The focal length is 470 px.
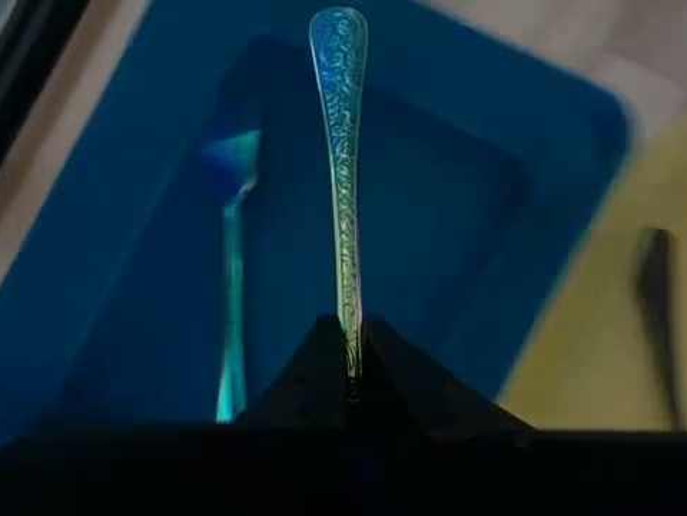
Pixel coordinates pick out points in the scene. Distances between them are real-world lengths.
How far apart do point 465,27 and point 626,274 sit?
0.471 ft

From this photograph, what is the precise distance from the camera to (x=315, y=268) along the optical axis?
234mm

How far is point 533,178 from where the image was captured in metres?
0.232

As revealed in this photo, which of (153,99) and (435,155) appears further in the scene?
(435,155)

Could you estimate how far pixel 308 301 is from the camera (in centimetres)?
23.3

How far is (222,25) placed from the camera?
0.724 ft

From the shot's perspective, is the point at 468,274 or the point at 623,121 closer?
the point at 623,121

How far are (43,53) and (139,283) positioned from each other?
13.1cm

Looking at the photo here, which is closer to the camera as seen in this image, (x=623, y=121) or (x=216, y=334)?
(x=623, y=121)

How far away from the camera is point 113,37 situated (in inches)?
9.57

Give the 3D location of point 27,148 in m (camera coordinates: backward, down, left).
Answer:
(-0.242, -0.060, 0.172)

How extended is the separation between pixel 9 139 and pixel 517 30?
272 mm

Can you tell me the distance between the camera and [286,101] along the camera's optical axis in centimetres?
23.8

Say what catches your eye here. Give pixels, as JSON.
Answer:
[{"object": "blue-green fork", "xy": [339, 171]}]

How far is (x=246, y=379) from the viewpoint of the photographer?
0.762 feet

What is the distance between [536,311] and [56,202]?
184 millimetres

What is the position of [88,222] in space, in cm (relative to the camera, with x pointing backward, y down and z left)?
(-19.9, -1.6, 11.3)

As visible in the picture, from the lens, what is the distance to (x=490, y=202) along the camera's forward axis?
0.767 ft
